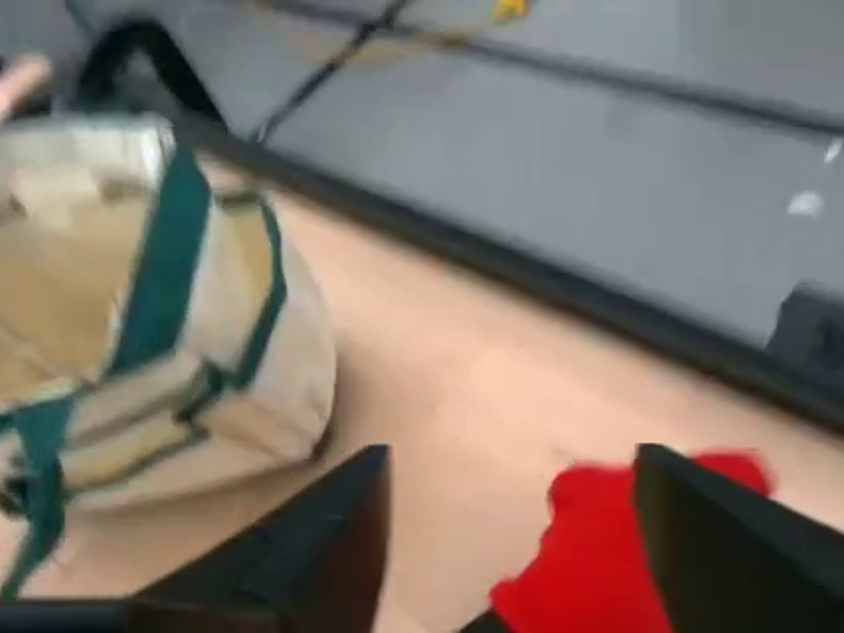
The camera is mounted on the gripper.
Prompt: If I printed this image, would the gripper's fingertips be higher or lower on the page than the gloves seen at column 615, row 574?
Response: higher

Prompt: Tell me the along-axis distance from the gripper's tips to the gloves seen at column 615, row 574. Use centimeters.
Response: 7.2 centimeters

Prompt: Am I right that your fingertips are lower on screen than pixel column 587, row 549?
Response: no

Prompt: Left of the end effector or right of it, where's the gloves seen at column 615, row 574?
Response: right

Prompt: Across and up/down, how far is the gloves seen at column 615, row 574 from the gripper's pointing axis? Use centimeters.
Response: right: 4.3 centimeters, down: 8.0 centimeters

